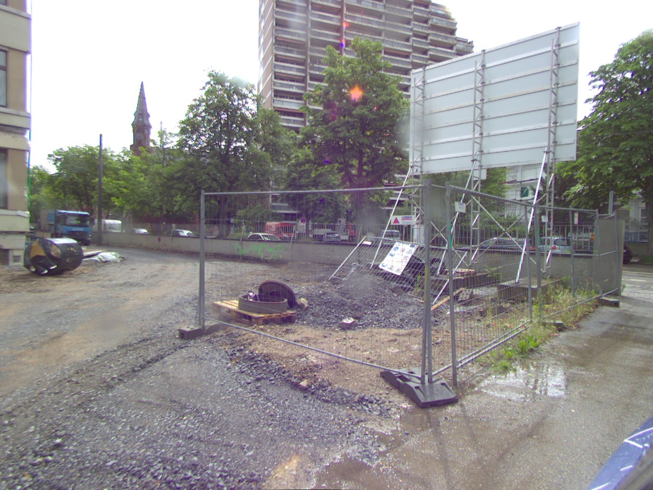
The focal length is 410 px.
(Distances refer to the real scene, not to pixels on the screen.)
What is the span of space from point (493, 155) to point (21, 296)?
41.8 feet

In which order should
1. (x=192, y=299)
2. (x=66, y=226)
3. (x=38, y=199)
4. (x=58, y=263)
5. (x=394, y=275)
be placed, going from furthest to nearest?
1. (x=38, y=199)
2. (x=66, y=226)
3. (x=58, y=263)
4. (x=394, y=275)
5. (x=192, y=299)

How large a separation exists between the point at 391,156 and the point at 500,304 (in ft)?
40.4

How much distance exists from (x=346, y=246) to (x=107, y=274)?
8790mm

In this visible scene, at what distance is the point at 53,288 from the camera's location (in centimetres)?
983

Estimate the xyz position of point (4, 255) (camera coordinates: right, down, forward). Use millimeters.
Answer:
(-14176, 450, 17342)

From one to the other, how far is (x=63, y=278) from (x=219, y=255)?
1129cm

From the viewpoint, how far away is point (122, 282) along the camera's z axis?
36.5ft

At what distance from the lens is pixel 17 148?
56.8ft

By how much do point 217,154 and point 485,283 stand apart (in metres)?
21.5

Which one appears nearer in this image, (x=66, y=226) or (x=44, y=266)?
(x=44, y=266)

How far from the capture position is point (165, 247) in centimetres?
2757

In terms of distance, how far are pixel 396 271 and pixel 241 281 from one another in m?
4.36

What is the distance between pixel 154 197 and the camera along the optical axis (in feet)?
116

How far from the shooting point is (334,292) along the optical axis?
7223 millimetres

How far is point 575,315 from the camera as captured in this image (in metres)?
6.76

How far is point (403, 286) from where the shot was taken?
1042 cm

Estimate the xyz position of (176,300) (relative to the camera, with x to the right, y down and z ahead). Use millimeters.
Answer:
(-3206, 1141, 8537)

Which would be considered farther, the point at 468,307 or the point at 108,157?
the point at 108,157

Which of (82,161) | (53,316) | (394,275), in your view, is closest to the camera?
(53,316)

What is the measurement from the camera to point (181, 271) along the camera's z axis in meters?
14.4

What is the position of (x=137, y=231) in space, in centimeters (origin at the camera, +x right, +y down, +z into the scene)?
(-1472, -102, 3101)

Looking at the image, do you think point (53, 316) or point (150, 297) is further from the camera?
point (150, 297)
